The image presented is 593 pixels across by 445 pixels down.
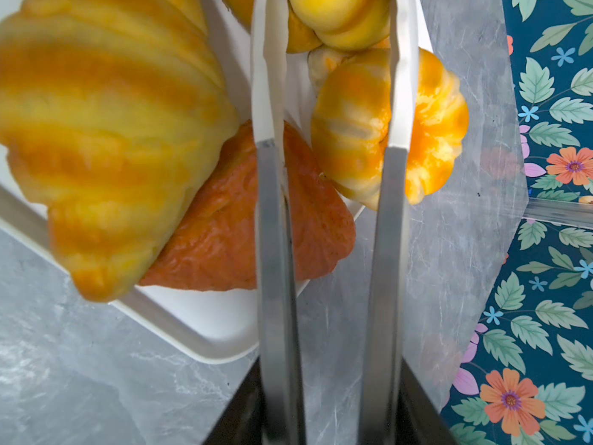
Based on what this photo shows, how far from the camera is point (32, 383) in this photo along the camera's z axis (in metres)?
0.148

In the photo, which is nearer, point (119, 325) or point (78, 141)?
point (78, 141)

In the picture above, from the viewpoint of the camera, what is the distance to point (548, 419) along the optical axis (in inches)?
15.85

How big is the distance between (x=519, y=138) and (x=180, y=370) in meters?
0.584

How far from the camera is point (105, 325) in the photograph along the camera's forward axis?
159mm

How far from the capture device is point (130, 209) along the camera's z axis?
0.329ft

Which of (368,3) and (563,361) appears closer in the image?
(368,3)

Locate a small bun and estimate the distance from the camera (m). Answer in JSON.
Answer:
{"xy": [351, 131], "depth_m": 0.137}

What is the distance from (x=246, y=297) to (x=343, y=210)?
0.282ft

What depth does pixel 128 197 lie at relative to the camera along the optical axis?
0.322 feet

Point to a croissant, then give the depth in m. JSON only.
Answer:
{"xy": [100, 131], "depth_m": 0.088}

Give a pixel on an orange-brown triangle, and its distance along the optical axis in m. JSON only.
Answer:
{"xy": [228, 243], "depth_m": 0.139}

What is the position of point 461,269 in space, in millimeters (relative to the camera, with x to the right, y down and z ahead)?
(243, 63, 400)

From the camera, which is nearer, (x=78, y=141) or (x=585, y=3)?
(x=78, y=141)

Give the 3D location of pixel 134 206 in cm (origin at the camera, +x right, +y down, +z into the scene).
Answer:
(-5.2, -0.6, 10.0)

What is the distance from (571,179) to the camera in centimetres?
49.3

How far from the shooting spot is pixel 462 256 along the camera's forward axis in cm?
40.0

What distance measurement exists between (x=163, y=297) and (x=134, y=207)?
0.278 feet

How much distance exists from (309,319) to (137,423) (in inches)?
4.79

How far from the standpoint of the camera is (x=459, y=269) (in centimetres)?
39.6
